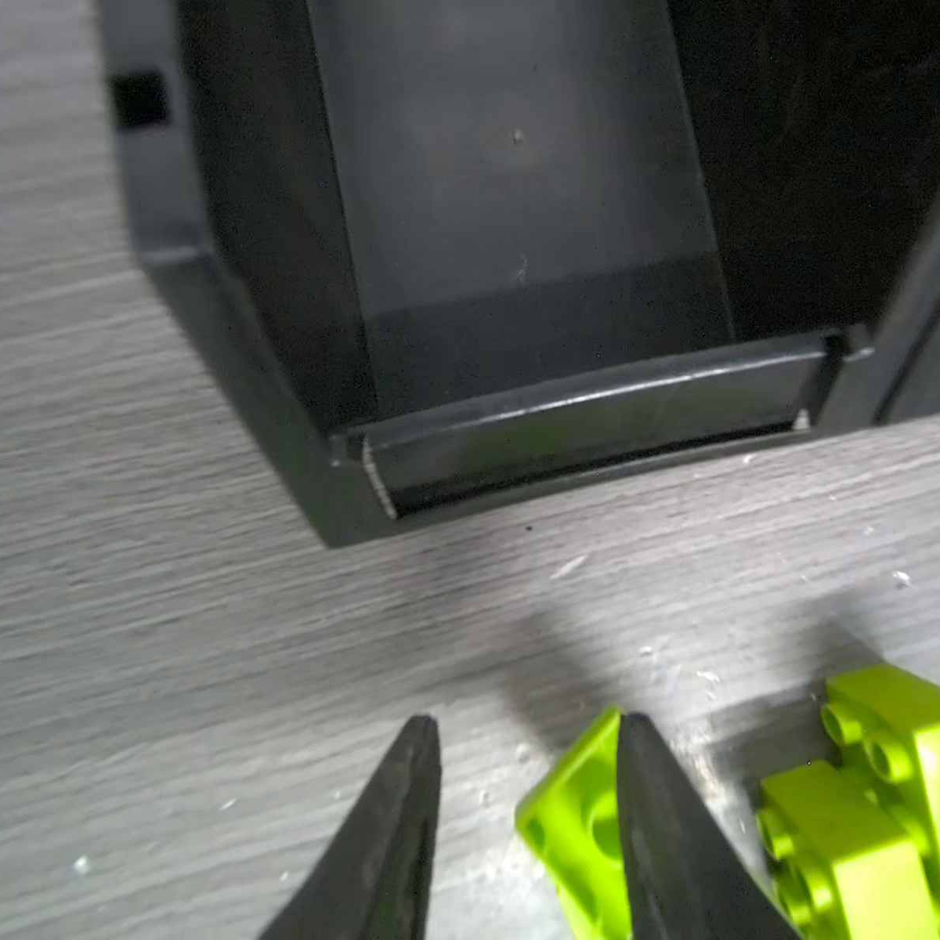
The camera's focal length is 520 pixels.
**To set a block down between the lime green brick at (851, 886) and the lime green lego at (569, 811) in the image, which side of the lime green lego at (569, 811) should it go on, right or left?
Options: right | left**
right

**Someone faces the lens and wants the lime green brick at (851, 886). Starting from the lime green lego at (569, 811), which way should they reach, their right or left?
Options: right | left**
left

